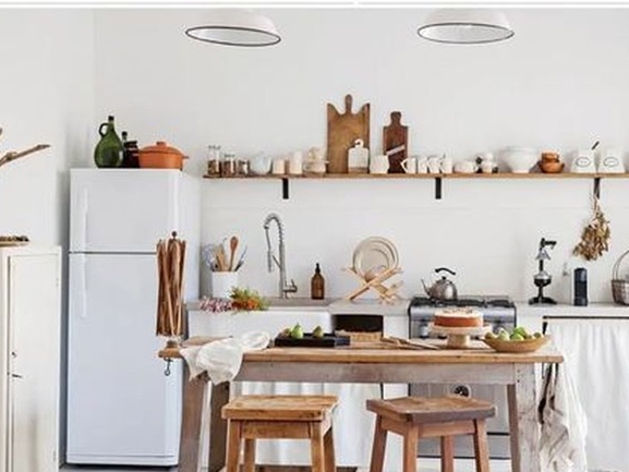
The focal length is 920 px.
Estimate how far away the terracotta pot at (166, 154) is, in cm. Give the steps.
Edge pixels: (137, 155), (187, 156)
Physical size ≈ 29.3 cm
Size in the image = √((187 − 137)² + (156 − 155)²) = 50 px
Distance = focal length × physical size ÷ size in the image = 920 × 29.3 ÷ 50 = 539.1 cm
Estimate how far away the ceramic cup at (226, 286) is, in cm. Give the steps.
Edge pixels: (211, 285), (238, 285)
Physical size ≈ 16.8 cm
Size in the image = 238 − 211 = 27 px
Distance = focal length × physical size ÷ size in the image = 920 × 16.8 ÷ 27 = 572.4 cm
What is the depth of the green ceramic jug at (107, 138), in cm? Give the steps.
Edge pixels: (111, 115), (106, 168)
Physical size ≈ 31.6 cm
Size in the image = √((111 − 106)² + (168 − 115)²) = 53 px
Distance = focal length × physical size ÷ size in the image = 920 × 31.6 ÷ 53 = 548.5 cm
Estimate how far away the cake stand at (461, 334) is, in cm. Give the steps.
Edge pixels: (430, 330), (491, 329)
Physical size ≈ 24.4 cm
Size in the image = √((491 − 430)² + (330 − 329)²) = 61 px
Distance = focal length × physical size ÷ size in the image = 920 × 24.4 ÷ 61 = 368.0 cm
